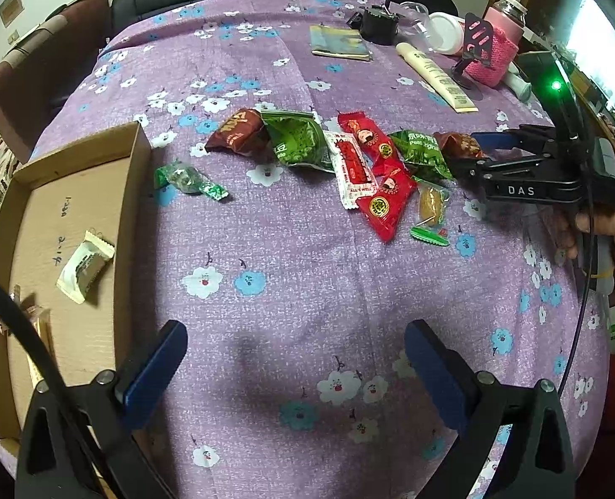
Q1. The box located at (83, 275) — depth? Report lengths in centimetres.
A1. 13.3 centimetres.

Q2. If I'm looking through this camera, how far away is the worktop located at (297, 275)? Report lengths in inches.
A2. 6.6 inches.

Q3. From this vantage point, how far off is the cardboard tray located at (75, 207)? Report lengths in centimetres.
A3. 16.6 centimetres.

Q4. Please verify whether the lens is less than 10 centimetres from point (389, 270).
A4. Nope.

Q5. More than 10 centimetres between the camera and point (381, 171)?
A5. Yep.

